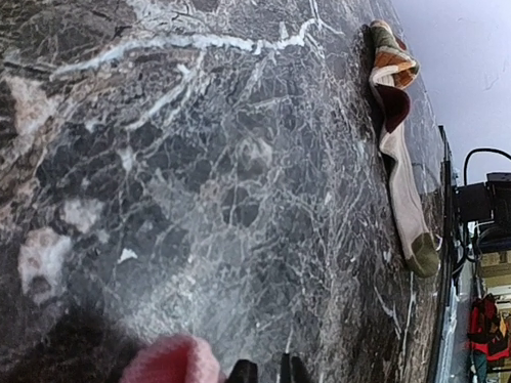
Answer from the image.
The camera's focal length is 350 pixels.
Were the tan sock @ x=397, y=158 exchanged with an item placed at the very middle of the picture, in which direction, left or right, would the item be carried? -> Right.
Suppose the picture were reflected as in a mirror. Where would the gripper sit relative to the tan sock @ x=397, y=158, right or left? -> Right.
